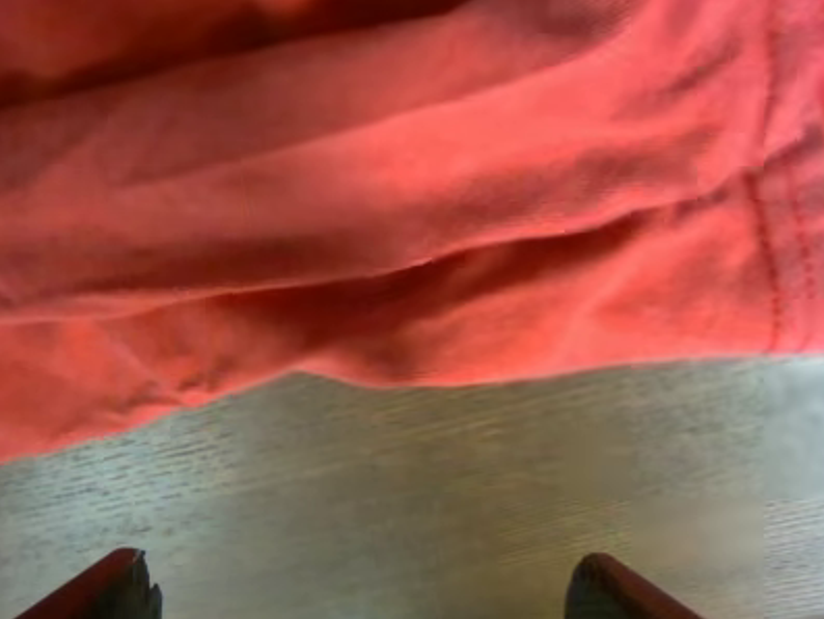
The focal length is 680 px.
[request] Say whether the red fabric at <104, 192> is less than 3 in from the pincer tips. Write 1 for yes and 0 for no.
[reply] 0
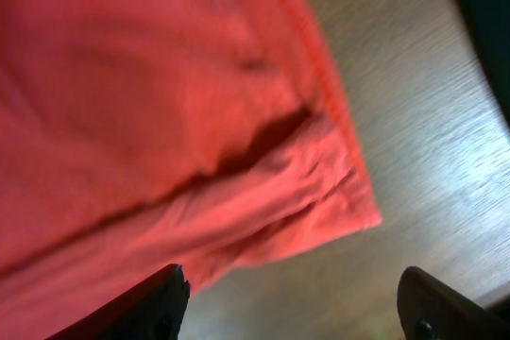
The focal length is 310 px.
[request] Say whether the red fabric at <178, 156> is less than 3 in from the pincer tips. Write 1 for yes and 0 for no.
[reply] 0
